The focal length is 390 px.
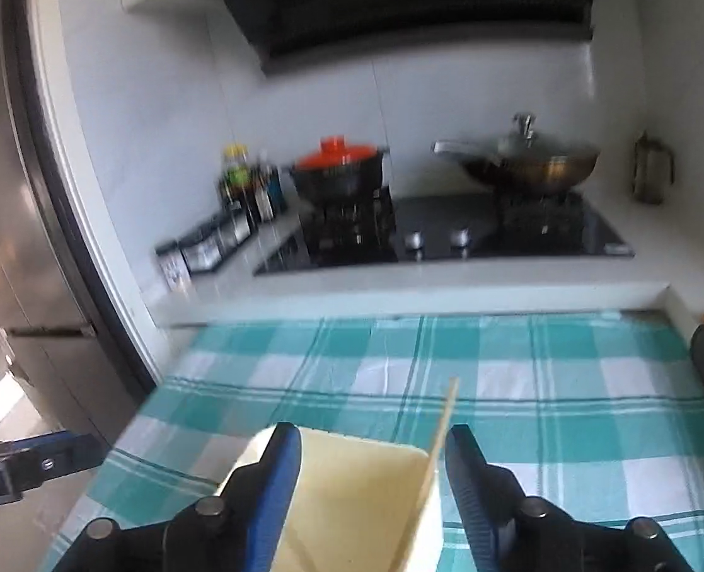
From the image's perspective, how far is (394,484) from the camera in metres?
0.287

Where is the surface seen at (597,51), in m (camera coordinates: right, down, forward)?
(0.660, -0.679, 0.769)

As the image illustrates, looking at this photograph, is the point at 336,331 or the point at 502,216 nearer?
the point at 336,331

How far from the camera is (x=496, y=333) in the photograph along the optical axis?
0.560 m

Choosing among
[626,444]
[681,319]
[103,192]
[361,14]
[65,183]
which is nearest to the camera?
[626,444]

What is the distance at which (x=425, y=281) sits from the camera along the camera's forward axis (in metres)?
0.639

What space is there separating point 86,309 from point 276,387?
59.8cm

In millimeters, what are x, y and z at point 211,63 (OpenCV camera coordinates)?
(-448, -716, 1029)

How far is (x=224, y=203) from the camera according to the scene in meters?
1.094

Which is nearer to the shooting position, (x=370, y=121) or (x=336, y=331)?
(x=336, y=331)

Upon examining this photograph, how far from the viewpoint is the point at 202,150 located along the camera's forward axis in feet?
3.334

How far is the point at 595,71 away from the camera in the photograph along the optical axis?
31.50 inches

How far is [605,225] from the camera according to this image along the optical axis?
0.699 meters

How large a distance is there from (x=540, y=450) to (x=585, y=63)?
1.018m

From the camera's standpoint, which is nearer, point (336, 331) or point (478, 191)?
point (336, 331)

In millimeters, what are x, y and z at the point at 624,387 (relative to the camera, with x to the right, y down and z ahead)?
(356, 124, 401)

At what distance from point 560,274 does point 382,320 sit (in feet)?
1.025

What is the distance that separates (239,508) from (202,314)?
743mm

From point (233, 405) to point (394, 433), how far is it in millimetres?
252

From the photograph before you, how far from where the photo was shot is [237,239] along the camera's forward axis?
100.3 centimetres

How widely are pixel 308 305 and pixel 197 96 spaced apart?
771 mm

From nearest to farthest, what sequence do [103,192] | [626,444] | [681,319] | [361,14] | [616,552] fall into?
[616,552]
[626,444]
[681,319]
[103,192]
[361,14]

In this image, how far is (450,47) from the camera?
0.899m
